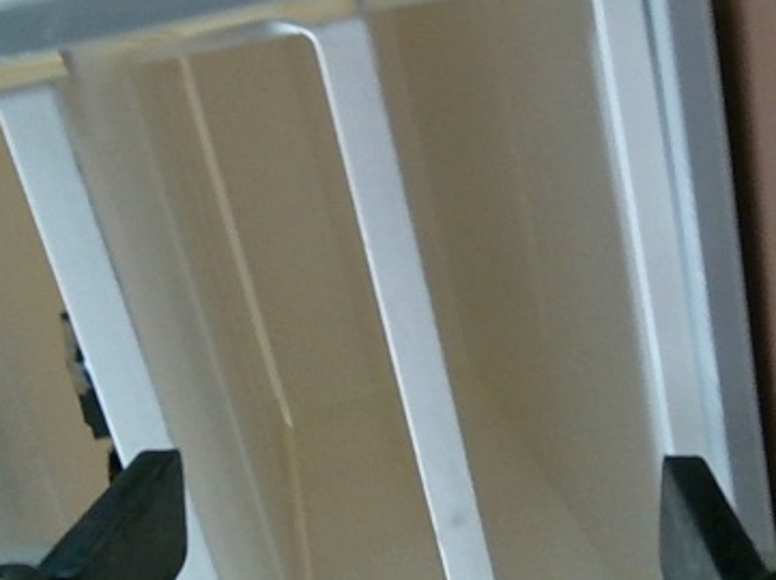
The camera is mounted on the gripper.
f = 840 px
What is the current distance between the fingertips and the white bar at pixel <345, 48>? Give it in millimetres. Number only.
98
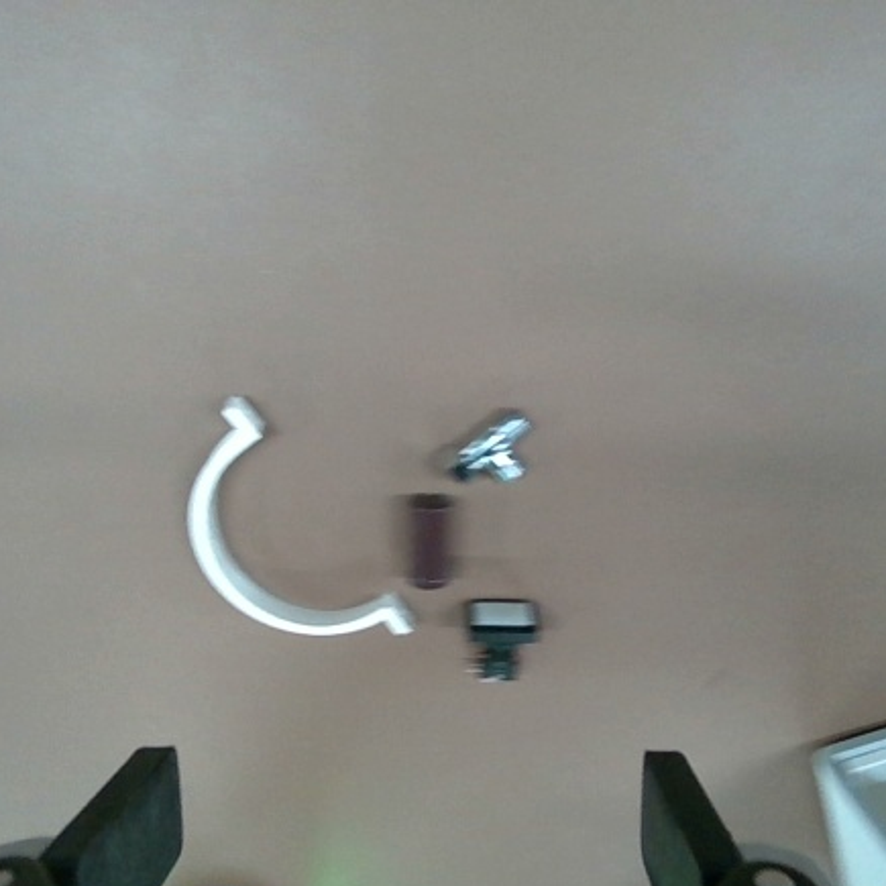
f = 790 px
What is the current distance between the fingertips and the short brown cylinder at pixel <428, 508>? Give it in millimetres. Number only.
377
